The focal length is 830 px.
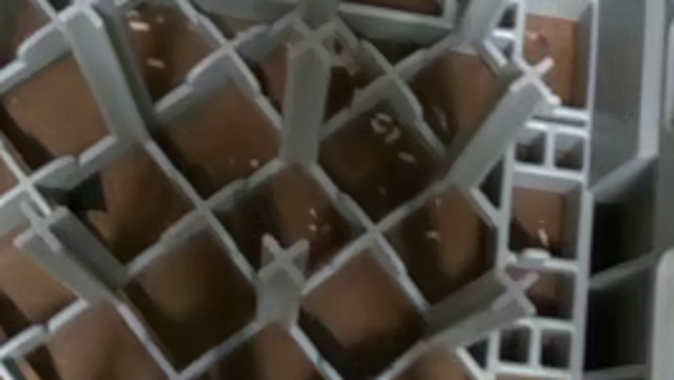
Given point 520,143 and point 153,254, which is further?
point 520,143

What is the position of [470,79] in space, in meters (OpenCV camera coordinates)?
(0.047, -0.038, 0.296)

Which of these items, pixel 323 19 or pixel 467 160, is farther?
pixel 323 19

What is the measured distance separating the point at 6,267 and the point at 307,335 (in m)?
0.100

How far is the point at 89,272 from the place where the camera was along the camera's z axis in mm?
212

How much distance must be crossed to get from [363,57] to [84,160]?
0.317 feet

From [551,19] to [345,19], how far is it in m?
0.076

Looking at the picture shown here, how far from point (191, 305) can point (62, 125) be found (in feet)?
0.244

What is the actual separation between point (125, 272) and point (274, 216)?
0.051 metres

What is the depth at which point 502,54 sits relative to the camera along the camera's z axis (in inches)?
11.54

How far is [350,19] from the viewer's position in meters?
0.288

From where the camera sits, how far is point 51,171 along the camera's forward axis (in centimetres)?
25.7

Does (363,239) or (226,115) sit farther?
(226,115)

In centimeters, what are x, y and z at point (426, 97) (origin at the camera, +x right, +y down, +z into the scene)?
(3.2, -3.2, 29.4)

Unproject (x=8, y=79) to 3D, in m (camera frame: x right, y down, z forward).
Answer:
(-0.105, -0.035, 0.273)

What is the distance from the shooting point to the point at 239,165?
282 mm

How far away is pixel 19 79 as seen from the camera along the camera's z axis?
0.907 feet

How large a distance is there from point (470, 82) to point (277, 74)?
2.67 inches

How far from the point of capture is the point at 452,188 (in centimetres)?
28.0

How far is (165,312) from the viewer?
26.4 cm

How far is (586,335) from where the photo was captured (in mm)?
265
